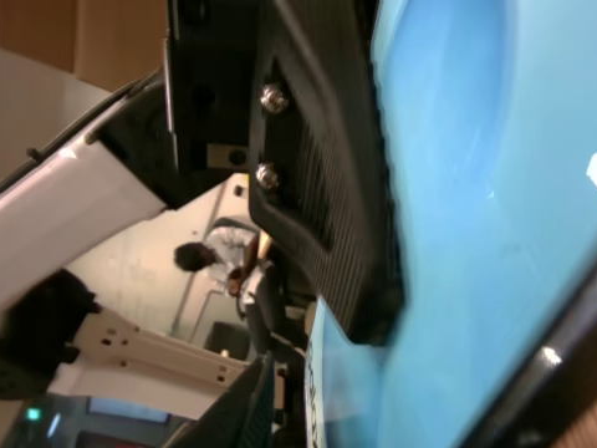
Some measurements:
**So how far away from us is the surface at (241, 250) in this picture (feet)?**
9.1

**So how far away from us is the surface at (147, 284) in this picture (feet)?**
11.0

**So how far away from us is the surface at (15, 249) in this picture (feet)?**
0.9

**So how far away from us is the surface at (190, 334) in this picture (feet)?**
11.7

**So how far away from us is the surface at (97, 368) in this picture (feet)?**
1.1

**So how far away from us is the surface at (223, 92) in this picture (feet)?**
0.4

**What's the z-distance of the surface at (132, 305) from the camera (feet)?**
11.4

